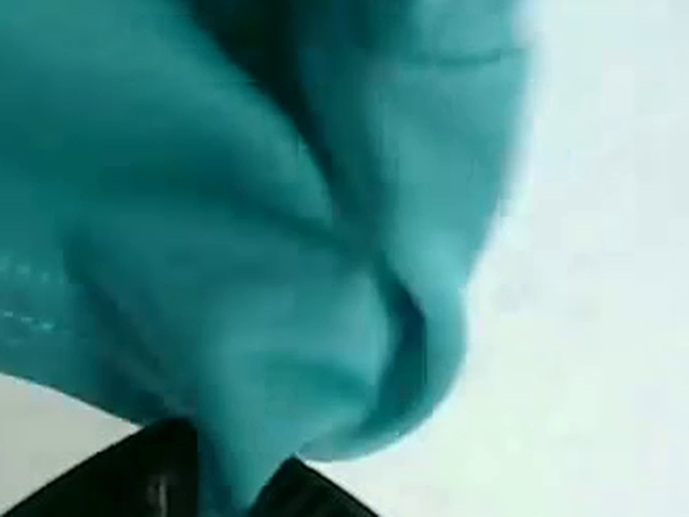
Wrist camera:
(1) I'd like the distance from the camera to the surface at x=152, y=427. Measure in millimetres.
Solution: Approx. 130 mm.
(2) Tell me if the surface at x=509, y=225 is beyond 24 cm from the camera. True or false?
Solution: False.
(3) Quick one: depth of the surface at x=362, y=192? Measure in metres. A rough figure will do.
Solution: Approx. 0.12 m.
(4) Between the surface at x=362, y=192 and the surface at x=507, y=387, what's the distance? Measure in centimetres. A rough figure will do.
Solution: Approx. 4 cm.
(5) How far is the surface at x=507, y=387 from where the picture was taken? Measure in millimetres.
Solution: Approx. 138 mm.
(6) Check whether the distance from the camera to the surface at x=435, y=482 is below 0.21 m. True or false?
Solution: True.
